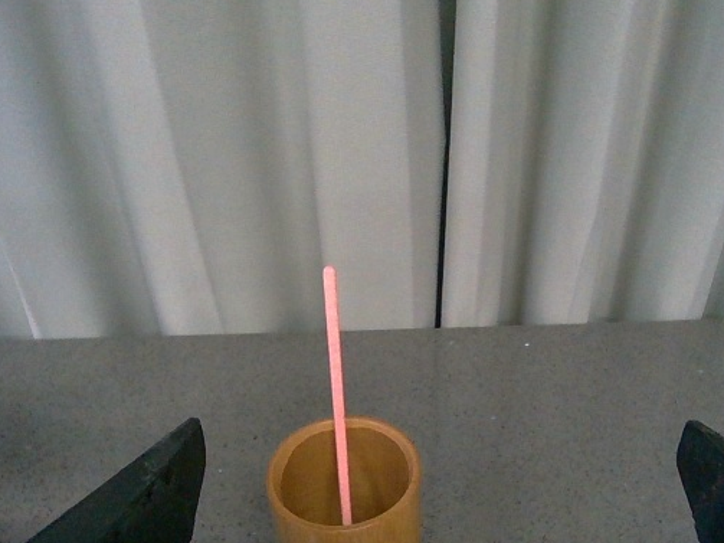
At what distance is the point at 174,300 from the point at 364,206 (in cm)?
24.7

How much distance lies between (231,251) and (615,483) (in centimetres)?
43.5

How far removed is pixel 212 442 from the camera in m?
0.50

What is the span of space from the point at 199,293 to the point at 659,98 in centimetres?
52.9

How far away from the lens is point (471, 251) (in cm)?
61.3

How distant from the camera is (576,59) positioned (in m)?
0.54

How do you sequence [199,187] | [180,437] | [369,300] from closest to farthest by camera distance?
[180,437], [199,187], [369,300]

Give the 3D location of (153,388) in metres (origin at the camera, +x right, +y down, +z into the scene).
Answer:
(-0.210, 0.118, 0.578)

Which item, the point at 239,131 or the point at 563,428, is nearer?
the point at 563,428

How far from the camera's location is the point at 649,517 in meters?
0.41

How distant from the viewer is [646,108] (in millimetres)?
578

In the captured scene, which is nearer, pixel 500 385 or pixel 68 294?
pixel 500 385

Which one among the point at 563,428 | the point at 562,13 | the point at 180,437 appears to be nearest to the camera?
the point at 180,437

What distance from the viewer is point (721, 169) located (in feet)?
1.89

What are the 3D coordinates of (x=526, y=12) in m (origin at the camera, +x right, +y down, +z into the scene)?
(0.148, -0.234, 0.525)

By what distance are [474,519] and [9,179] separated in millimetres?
540

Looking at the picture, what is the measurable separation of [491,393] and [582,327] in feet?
0.58

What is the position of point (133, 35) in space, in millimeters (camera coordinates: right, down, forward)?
(-200, -206, 520)

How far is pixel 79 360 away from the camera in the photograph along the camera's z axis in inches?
24.84

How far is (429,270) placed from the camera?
63.7 cm

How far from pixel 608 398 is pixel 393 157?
0.31 meters

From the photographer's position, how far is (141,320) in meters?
0.71

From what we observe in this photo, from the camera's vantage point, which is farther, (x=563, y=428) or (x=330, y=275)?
(x=563, y=428)
